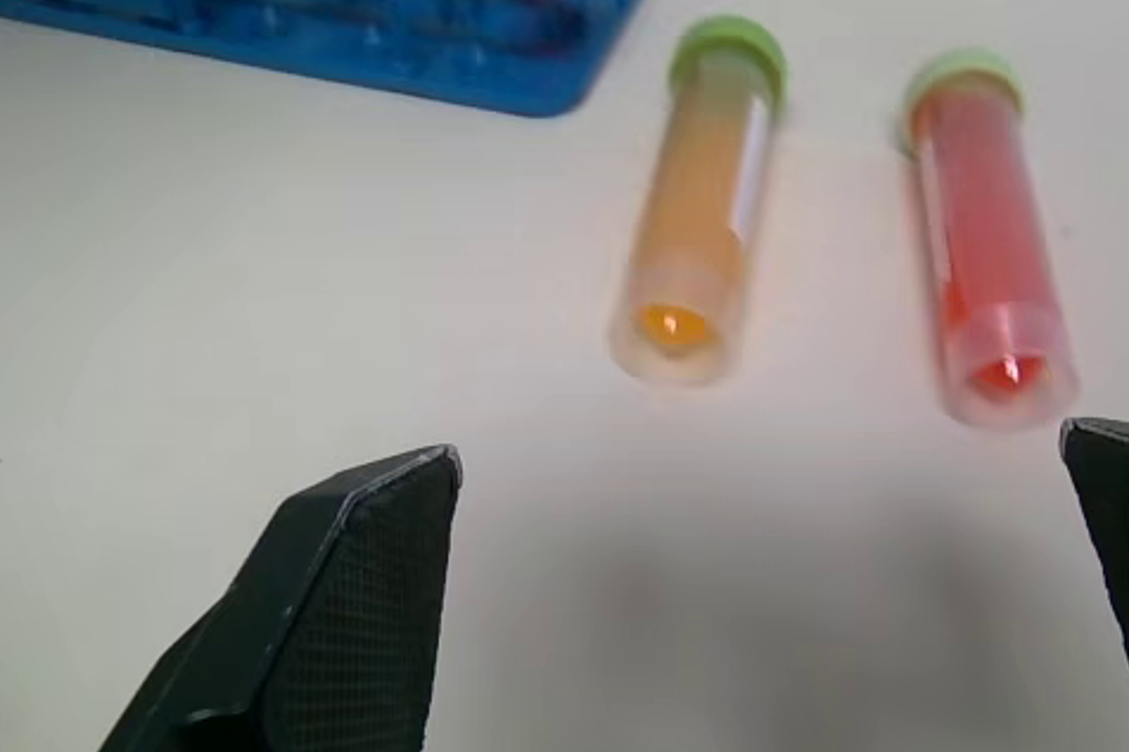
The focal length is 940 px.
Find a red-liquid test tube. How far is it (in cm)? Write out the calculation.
Location: (1006, 364)
Opposite edges: (931, 250), (1041, 229)
Apparent span = √((1041 - 931)² + (250 - 229)²) = 112 px
Real span ≈ 2.6 cm
Depth = focal length × real span / apparent span = 940 × 2.6 / 112 = 21.8 cm
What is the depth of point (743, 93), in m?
0.253
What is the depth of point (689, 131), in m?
0.244
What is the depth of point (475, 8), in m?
0.267
